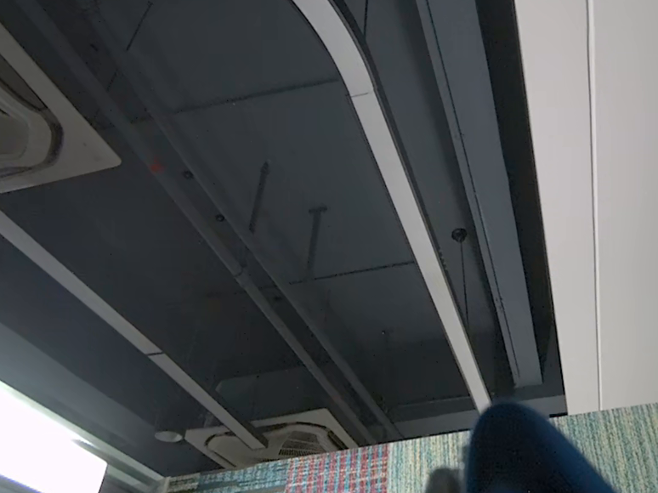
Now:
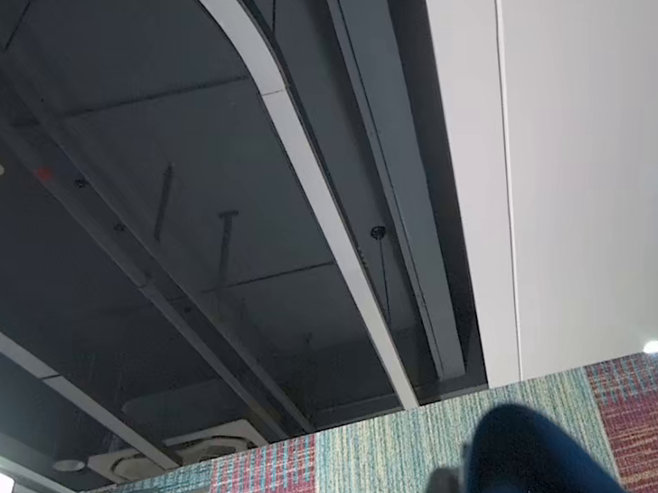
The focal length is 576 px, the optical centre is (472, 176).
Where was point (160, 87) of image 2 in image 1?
[259, 86]
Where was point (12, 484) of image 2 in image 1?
[105, 466]
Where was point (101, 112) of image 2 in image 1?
[207, 109]
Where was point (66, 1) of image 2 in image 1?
[180, 5]
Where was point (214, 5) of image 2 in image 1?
[309, 9]
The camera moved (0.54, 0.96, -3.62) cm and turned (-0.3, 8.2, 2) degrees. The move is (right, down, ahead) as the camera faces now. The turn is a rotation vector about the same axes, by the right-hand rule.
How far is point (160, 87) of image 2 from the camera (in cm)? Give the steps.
Same point in image 1: (259, 86)
Lens distortion: small
With the camera's turn undone = (259, 86) rotated by (0.3, -8.2, -2) degrees = (156, 86)
Disparity in x = 156 − 160 = -4 px, too small to triangulate
Depth ≈ 264.1 cm
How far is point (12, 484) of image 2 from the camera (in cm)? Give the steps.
Same point in image 1: (105, 466)
Lens distortion: small, but non-square pixels can throw off triangulation
Depth ≈ 66.2 cm
